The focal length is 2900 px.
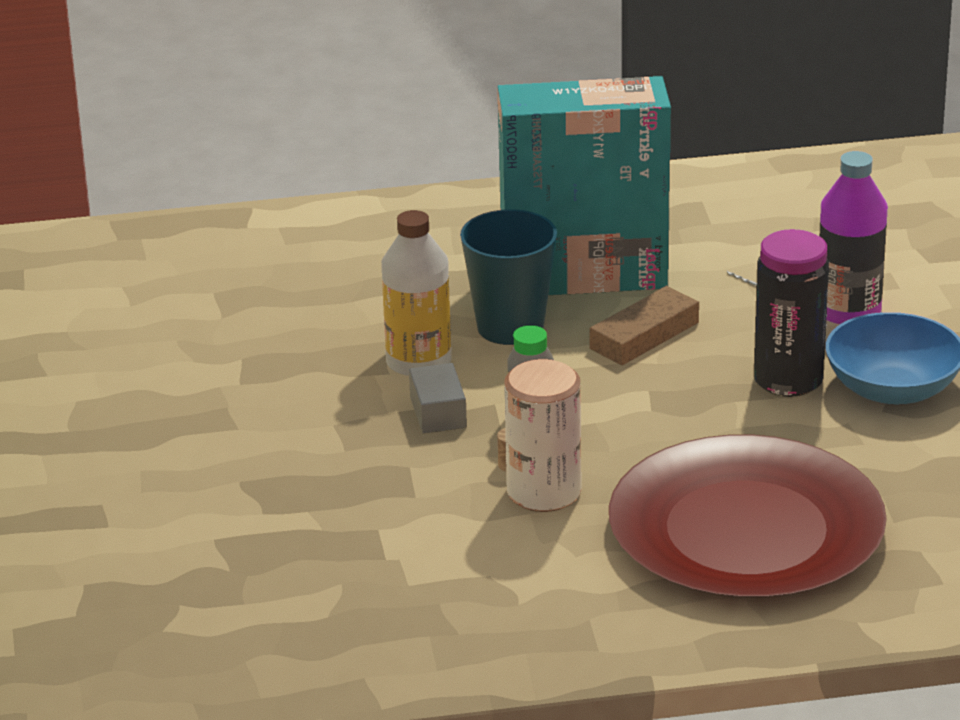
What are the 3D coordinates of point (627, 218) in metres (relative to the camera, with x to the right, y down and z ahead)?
(0.143, -0.137, 2.818)

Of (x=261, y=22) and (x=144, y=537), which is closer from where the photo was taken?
(x=144, y=537)

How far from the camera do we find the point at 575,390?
2.50 metres

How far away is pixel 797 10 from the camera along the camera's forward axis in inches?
167.23

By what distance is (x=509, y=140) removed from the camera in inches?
108.75

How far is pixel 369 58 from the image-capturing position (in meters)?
5.15

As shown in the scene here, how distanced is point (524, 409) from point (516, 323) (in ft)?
0.93

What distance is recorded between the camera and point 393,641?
2403mm

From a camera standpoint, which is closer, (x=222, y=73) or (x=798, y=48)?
(x=798, y=48)

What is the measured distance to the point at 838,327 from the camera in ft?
8.92

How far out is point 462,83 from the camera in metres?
5.06

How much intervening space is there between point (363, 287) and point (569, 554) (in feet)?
1.61

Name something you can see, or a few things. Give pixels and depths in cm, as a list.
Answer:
- can (543,435): 250.3 cm
- box (644,325): 276.1 cm

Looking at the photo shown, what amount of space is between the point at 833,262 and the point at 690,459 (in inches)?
11.63

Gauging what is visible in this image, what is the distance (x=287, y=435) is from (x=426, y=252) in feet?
0.70

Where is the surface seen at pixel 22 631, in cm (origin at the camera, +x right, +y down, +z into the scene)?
(-38.2, 22.7, 242.6)

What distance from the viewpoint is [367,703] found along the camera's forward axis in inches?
91.96

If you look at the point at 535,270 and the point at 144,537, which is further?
the point at 535,270
